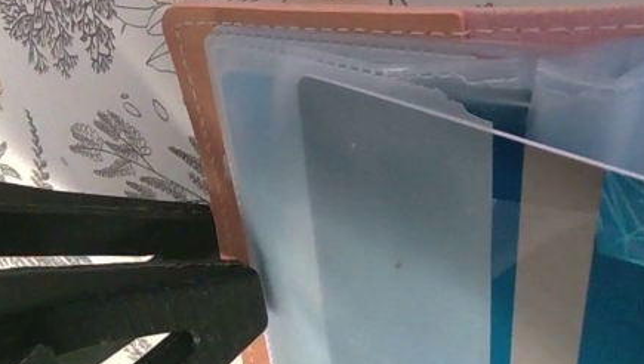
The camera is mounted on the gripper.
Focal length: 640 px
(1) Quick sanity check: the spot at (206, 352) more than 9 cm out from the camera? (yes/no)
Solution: yes
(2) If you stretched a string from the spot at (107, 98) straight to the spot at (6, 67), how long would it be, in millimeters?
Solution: The distance separating the spot at (107, 98) and the spot at (6, 67) is roughly 44 mm.
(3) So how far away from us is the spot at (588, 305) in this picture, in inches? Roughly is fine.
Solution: The distance between the lens and the spot at (588, 305) is 3 in.
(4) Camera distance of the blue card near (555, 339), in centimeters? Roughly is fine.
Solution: From the viewpoint of this photo, the blue card near (555, 339) is 9 cm away.
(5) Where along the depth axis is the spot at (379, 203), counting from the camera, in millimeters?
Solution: The spot at (379, 203) has a depth from the camera of 102 mm.
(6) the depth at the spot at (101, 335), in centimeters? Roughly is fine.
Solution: The distance from the camera to the spot at (101, 335) is 10 cm.
